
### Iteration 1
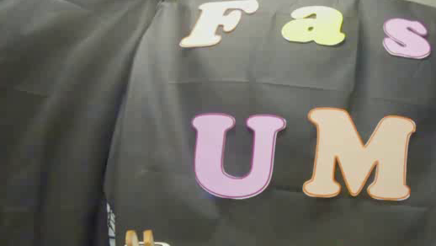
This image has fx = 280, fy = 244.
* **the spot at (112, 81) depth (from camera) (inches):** 42
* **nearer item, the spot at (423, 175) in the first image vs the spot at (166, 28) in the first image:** spot at (423, 175) in the first image
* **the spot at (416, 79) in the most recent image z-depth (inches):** 30

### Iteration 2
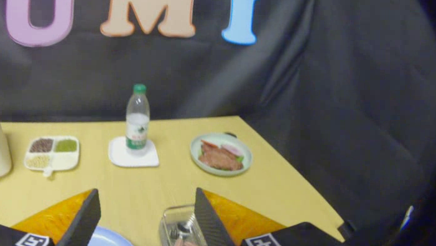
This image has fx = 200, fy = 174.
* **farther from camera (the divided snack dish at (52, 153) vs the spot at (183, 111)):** spot at (183, 111)
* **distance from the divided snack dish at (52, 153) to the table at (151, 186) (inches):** 12
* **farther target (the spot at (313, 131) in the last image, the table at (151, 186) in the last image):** spot at (313, 131) in the last image
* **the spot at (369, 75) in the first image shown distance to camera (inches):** 32
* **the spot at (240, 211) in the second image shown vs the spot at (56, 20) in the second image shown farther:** spot at (56, 20) in the second image shown
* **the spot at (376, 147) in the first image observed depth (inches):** 29
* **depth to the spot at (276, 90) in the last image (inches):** 40
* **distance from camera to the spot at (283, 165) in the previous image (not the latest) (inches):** 32
